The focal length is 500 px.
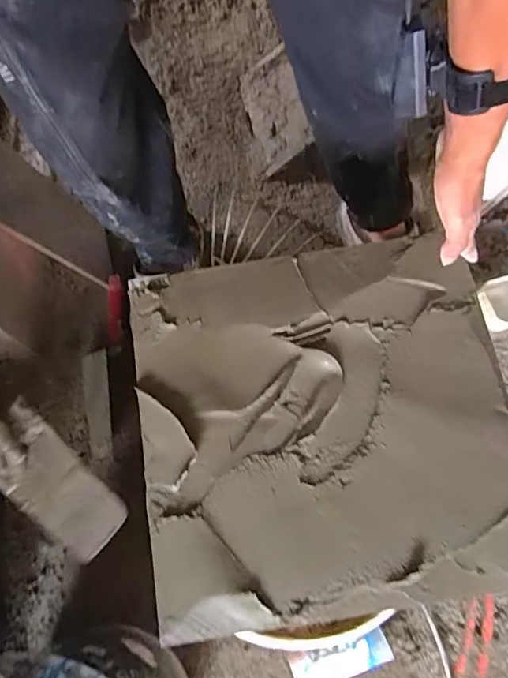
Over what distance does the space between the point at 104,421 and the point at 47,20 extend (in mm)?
612

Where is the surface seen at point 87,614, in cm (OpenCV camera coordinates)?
(-27.7, 46.0, 78.3)

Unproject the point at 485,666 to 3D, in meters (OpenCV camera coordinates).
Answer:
(0.358, 0.509, 0.729)

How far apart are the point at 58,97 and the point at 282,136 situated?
700mm

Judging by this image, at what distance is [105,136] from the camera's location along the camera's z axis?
48.5 centimetres

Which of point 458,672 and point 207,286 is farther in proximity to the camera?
point 458,672

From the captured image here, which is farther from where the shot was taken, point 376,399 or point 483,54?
point 376,399

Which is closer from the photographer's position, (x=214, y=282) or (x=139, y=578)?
(x=214, y=282)

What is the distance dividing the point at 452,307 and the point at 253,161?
2.147ft

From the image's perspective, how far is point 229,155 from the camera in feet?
3.590

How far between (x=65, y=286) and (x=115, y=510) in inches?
24.24

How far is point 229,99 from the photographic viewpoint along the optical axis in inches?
45.57

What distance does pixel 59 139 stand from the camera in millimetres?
466

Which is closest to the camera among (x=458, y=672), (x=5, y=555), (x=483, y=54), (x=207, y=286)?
(x=483, y=54)

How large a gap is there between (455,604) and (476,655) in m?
0.077

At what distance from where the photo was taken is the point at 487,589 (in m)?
0.465

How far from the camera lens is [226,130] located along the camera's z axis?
1118 millimetres

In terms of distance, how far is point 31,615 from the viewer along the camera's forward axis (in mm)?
776

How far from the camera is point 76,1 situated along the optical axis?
409 millimetres

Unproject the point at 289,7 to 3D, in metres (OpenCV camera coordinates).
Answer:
(0.035, -0.326, 0.528)

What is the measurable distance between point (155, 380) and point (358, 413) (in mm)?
224

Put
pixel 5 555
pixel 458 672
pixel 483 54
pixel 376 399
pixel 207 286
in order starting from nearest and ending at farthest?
pixel 483 54, pixel 376 399, pixel 207 286, pixel 458 672, pixel 5 555

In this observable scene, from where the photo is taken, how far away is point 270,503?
1.634 ft
